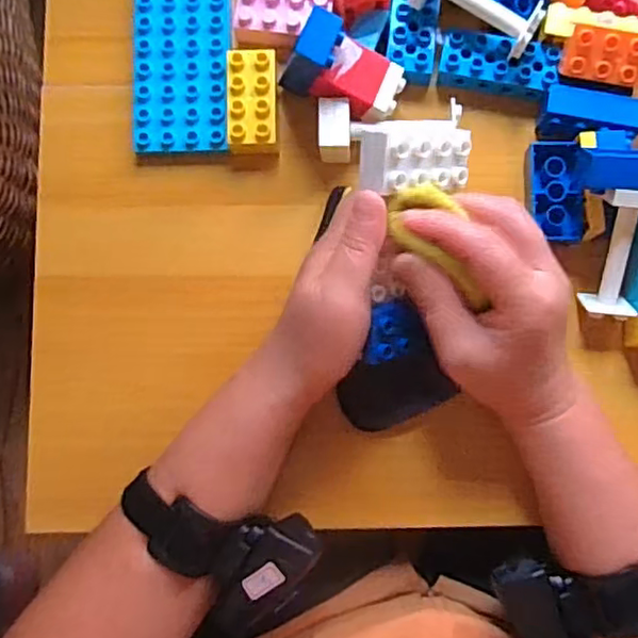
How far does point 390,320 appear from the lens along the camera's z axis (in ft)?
1.182

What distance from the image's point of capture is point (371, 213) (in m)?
0.333

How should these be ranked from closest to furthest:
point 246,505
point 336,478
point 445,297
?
point 445,297
point 246,505
point 336,478

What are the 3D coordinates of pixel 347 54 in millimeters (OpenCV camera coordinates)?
(19, -165, 405)

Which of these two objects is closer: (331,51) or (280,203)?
(331,51)

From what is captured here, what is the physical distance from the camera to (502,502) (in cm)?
41.5

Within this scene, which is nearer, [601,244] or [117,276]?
[601,244]

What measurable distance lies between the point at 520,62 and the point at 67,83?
307 millimetres

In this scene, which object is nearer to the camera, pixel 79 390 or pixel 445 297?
pixel 445 297

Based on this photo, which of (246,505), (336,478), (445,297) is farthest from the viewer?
(336,478)

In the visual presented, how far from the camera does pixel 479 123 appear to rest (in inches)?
17.39

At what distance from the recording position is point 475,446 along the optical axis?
425 mm

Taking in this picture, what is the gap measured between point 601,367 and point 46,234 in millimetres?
379

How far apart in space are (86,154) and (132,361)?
5.63 inches

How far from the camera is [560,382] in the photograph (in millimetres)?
354

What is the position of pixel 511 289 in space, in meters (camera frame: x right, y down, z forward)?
(0.097, -0.015, 0.321)

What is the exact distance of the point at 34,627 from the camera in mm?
365

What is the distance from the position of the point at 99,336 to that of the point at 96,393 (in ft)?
0.124

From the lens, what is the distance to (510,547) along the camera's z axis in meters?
0.535

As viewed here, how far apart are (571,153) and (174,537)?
33.1 cm

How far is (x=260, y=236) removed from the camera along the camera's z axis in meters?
0.446

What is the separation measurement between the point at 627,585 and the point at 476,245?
20.2 cm

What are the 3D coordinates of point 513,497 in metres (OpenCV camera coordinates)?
(0.127, 0.116, 0.414)
